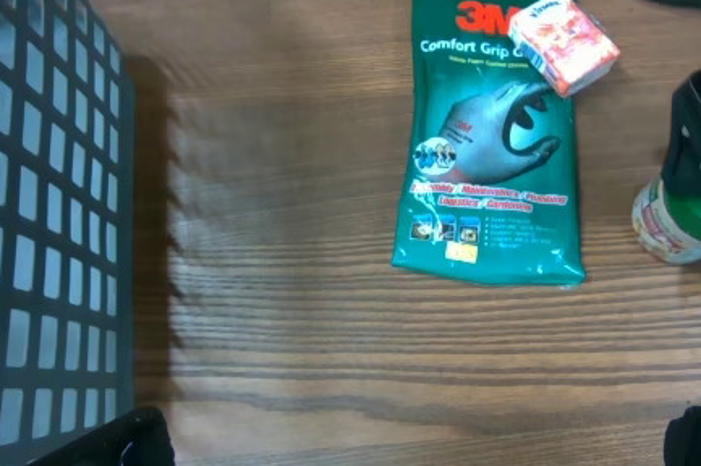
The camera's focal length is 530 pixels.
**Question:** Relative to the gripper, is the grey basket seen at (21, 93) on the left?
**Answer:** yes

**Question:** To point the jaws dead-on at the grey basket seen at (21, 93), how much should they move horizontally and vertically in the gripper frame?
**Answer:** You'd move 20.6 centimetres left and 2.7 centimetres up.

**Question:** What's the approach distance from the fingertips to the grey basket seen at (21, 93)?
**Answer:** Around 20.1 centimetres forward.

